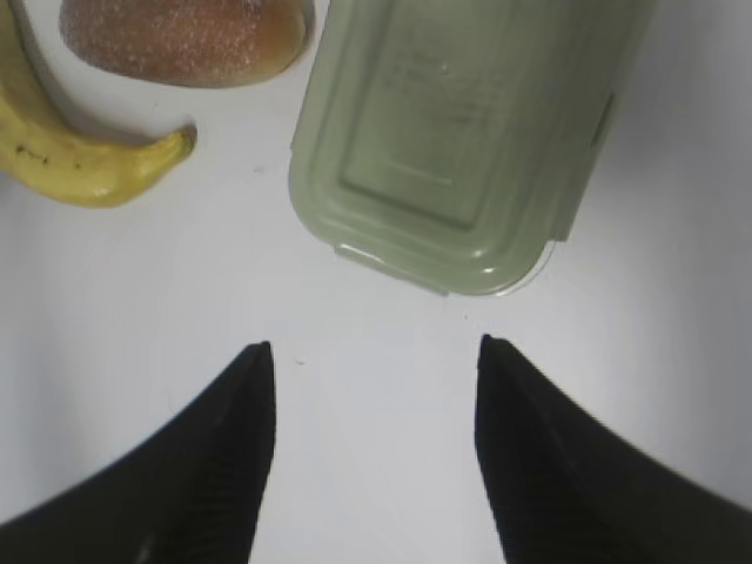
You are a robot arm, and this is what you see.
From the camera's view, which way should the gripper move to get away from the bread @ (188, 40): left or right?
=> right
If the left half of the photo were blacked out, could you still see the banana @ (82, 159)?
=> no
